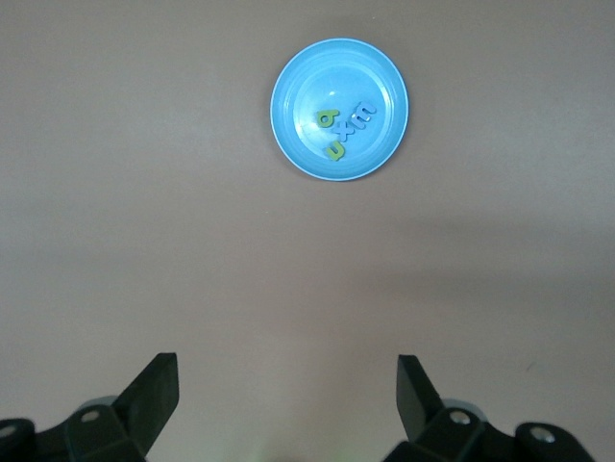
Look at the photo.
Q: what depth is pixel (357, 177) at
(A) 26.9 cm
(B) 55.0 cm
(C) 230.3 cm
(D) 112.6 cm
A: B
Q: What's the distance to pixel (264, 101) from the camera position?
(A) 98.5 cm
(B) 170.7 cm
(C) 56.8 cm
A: C
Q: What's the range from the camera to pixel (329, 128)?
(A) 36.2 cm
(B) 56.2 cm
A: B
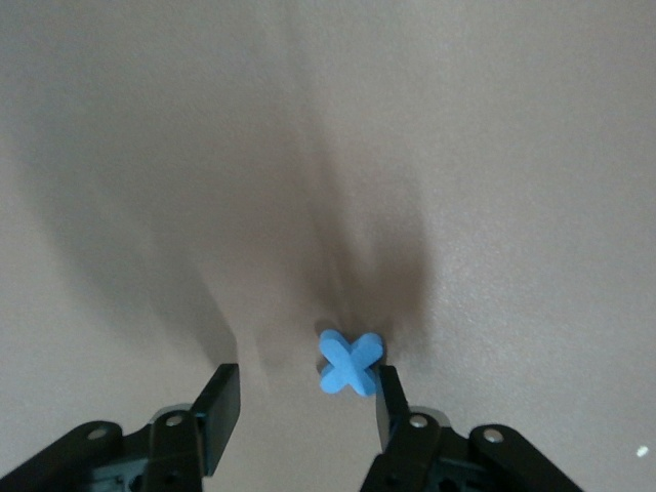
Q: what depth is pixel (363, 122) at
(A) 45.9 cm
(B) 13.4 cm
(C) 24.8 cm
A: B
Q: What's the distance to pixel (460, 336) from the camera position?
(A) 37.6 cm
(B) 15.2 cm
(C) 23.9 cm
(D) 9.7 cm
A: B
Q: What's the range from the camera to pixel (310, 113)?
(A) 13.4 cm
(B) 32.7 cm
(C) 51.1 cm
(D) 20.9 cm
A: A
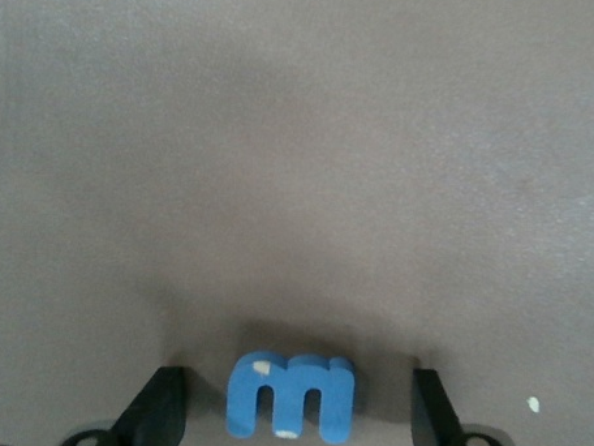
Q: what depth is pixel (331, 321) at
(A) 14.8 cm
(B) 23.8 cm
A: A
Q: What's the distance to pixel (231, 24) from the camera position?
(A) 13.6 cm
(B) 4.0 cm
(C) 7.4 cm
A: A
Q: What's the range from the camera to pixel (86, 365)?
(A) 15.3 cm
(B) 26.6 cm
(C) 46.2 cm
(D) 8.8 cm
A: A
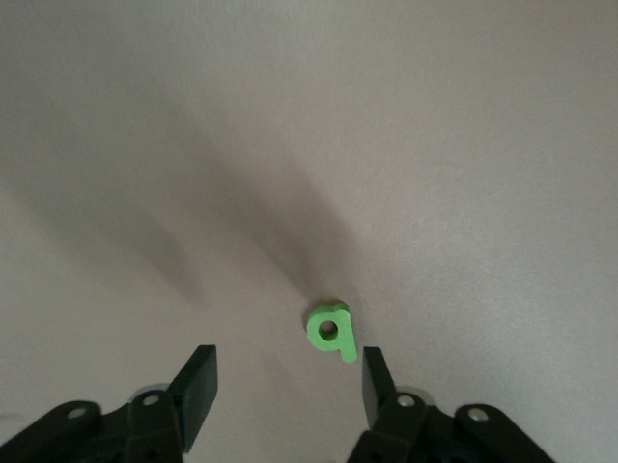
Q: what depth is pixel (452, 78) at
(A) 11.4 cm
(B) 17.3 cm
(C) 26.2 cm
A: B
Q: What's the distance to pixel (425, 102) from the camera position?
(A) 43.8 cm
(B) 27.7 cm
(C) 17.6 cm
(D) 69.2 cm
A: C
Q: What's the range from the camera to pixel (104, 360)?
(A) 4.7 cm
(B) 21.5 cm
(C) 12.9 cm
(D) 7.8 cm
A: B
